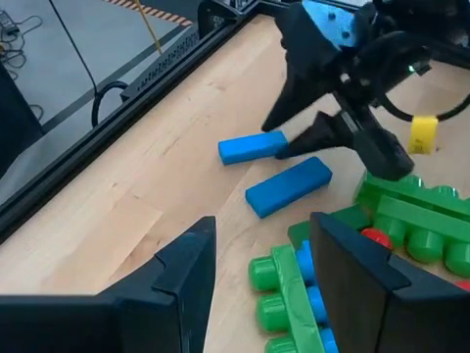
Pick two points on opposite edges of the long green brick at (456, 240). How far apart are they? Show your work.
Physical size ≈ 4.2 cm
Edge pixels: (448, 267), (462, 221)
Apparent size = √((462 - 448)² + (267 - 221)²) = 48 px
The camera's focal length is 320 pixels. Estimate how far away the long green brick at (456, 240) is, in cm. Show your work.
Depth = focal length × physical size / apparent size = 320 × 4.2 / 48 = 28.0 cm
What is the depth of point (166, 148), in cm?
37.3
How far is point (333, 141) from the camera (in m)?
0.28
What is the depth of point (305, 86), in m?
0.30
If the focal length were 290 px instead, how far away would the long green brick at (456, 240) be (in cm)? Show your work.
Depth = focal length × physical size / apparent size = 290 × 4.2 / 48 = 25.4 cm
